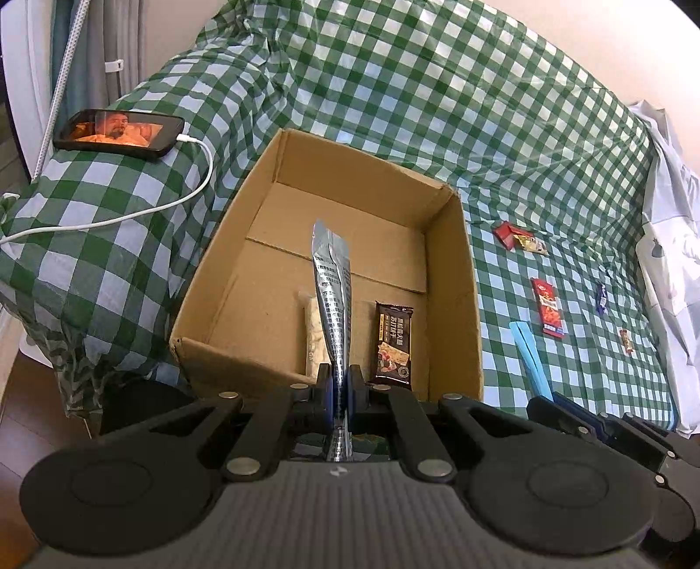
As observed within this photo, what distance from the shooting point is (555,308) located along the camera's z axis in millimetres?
561

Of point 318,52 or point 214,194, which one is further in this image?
point 318,52

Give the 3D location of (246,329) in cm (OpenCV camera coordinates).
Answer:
(-10.4, 4.1, 34.9)

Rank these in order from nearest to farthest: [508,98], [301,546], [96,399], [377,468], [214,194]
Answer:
1. [301,546]
2. [377,468]
3. [96,399]
4. [214,194]
5. [508,98]

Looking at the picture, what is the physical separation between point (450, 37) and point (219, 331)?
71.3 cm

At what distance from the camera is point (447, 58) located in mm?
540

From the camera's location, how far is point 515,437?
0.065m

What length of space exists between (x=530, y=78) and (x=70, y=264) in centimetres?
88.5

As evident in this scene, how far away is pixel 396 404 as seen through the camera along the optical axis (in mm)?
92

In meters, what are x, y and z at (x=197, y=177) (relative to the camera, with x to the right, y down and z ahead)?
(-0.175, -0.140, 0.353)

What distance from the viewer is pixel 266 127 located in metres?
0.569

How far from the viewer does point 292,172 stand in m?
0.469

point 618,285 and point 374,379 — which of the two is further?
point 618,285

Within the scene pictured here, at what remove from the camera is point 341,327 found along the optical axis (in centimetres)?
13.8

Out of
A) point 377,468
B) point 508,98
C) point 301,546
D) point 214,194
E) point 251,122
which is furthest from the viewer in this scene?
point 508,98

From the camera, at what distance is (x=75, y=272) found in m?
0.199

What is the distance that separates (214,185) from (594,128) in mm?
925

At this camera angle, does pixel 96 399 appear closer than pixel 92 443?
No

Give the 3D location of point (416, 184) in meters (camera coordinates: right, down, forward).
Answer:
(0.111, -0.159, 0.452)

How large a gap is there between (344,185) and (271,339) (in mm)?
262

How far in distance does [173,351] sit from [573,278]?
82.5 centimetres

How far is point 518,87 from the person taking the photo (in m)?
0.559

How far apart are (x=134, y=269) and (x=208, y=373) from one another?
0.119 m
